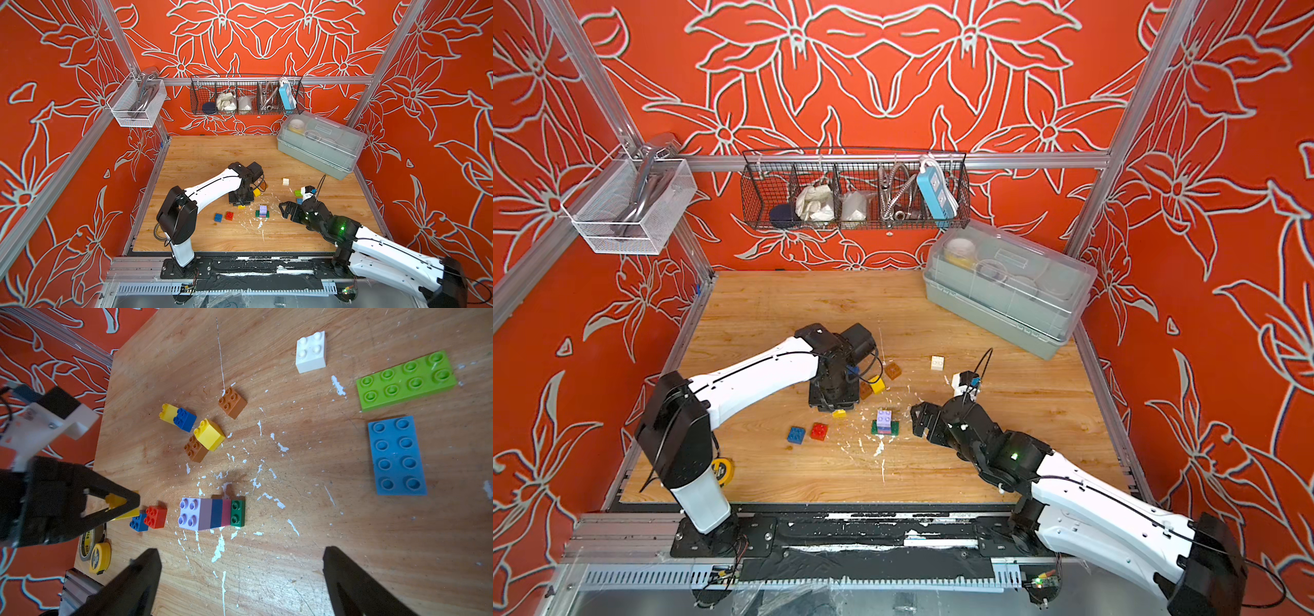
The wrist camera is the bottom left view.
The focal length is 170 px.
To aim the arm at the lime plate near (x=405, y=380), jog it 15.0 centimeters to the right and 7.7 centimeters up.
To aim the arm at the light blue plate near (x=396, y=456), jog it 13.5 centimeters to the right and 2.2 centimeters up.
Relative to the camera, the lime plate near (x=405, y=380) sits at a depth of 15.8 centimeters.
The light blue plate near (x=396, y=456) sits 15.1 centimeters from the camera.
